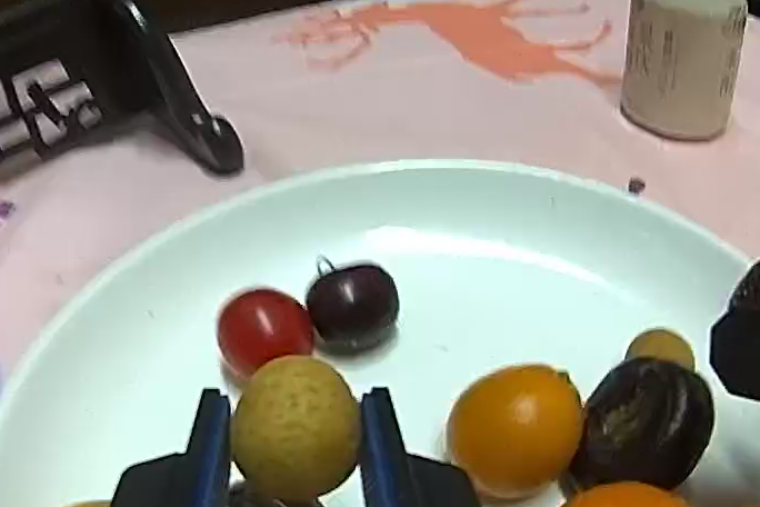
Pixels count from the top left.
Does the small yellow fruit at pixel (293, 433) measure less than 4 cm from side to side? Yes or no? yes
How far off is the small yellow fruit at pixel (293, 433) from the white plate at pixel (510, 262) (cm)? 16.2 cm
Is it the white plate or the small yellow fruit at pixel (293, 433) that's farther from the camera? the white plate
